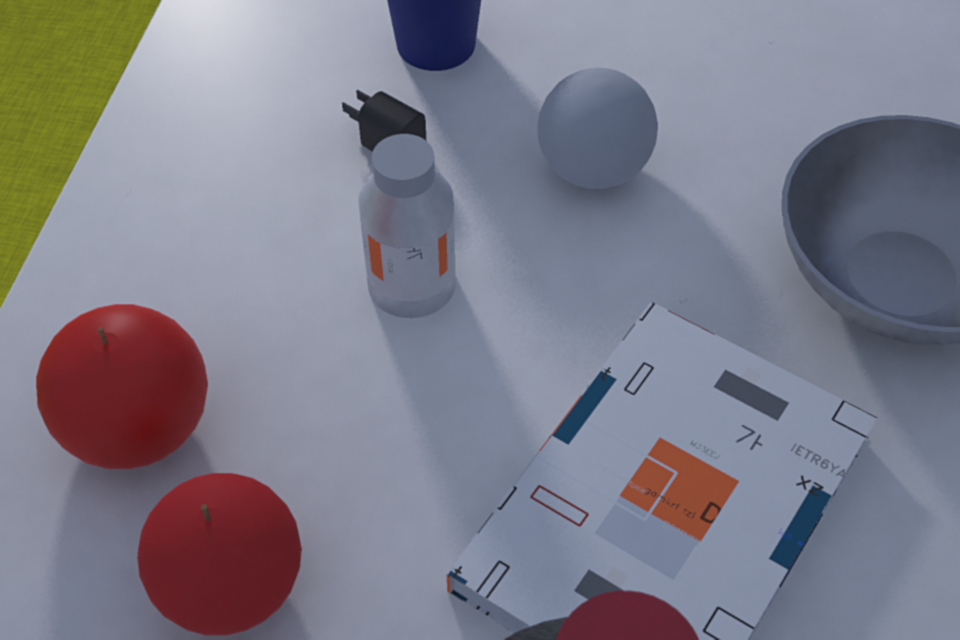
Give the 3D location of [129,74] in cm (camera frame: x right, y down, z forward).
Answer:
(-21.4, -15.0, 80.6)

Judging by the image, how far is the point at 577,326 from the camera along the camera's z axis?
69.3 centimetres

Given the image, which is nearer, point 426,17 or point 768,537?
point 768,537

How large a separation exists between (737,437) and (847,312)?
0.282ft

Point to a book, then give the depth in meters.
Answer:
(667,487), 0.615 meters

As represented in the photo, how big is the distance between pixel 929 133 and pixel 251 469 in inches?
15.87

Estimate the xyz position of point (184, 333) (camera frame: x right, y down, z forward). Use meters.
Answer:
(-0.140, 0.006, 0.625)

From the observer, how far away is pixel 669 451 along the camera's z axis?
2.054 feet

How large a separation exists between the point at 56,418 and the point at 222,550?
4.38 inches

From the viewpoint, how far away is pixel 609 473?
0.62 m

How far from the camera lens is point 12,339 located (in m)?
0.69

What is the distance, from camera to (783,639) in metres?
0.59

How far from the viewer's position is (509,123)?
78.1cm

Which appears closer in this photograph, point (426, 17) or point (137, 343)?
point (137, 343)

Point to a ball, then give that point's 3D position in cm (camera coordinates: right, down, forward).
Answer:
(597, 128), at (6.2, -10.2, 69.9)

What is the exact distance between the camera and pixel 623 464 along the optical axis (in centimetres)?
62.2

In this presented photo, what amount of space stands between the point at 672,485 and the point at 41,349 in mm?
331

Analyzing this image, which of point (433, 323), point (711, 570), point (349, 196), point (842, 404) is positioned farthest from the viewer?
point (349, 196)

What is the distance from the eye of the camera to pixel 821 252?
71.1cm
